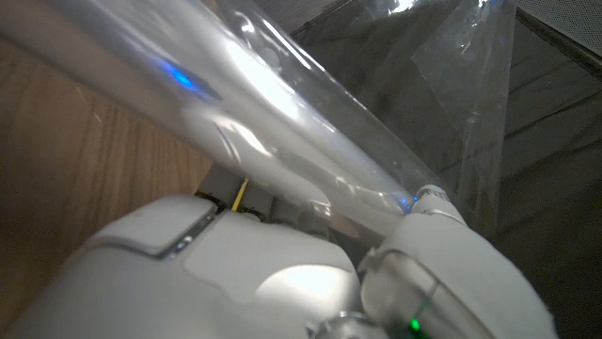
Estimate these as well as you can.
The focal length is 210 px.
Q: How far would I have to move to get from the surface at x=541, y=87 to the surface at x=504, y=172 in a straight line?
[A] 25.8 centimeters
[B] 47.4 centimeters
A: A
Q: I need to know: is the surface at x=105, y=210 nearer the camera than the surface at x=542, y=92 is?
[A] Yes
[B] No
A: A
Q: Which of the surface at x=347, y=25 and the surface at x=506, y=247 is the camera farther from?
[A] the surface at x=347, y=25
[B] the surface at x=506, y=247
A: A
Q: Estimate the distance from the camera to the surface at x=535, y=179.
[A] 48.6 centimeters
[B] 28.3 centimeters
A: A
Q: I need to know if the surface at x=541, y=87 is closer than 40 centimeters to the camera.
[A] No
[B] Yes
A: A
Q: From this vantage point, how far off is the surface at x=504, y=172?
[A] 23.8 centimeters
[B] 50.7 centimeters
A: B
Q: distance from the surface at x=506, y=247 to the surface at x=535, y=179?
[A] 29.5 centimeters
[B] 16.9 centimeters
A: B
